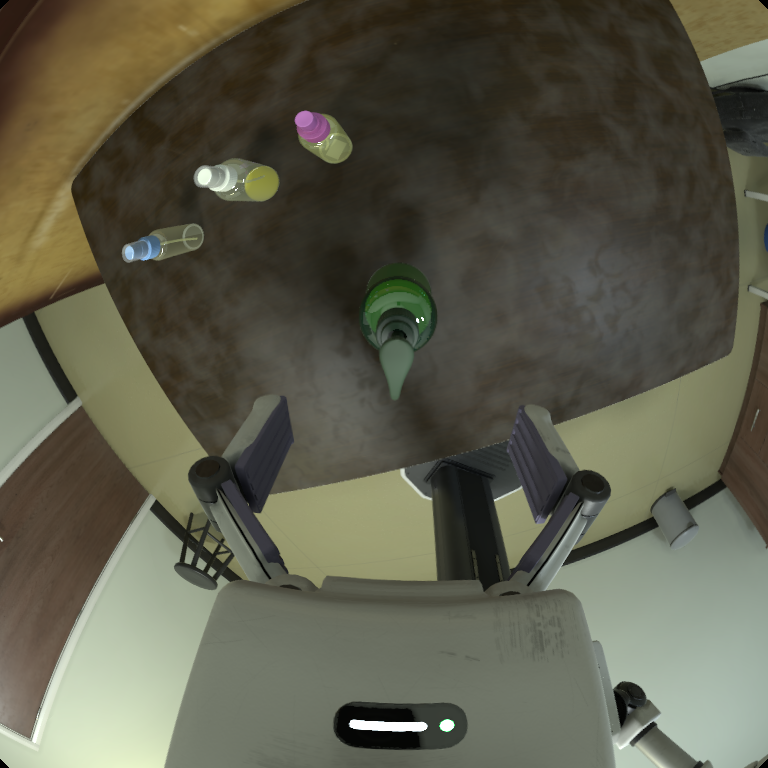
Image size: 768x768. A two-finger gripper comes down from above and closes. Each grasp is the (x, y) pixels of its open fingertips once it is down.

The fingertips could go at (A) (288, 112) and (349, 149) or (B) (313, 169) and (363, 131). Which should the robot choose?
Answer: A

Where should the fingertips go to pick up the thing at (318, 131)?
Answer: [[288, 139], [344, 121]]

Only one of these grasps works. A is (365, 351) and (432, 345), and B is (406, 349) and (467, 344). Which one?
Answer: A

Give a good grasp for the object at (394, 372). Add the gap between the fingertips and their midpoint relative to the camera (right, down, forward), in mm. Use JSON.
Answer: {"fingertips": [[367, 352], [427, 352]], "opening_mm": 41, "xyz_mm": [9, -22, 223]}

